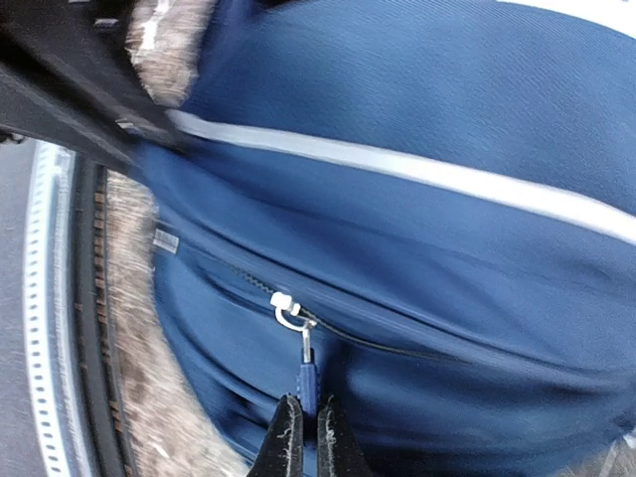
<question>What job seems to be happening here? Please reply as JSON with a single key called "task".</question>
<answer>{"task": "pulling the zipper on a blue fabric pouch"}</answer>
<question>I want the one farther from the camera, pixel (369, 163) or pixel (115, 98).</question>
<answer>pixel (369, 163)</answer>
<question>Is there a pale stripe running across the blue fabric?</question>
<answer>Yes, a pale stripe runs across the blue fabric.</answer>
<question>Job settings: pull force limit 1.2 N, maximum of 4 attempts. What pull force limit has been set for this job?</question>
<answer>1.2 N</answer>
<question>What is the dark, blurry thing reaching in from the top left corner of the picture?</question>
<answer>A gripper finger</answer>
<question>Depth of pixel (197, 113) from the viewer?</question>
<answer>~12.4 centimeters</answer>
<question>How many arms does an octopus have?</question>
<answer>An octopus has eight arms.</answer>
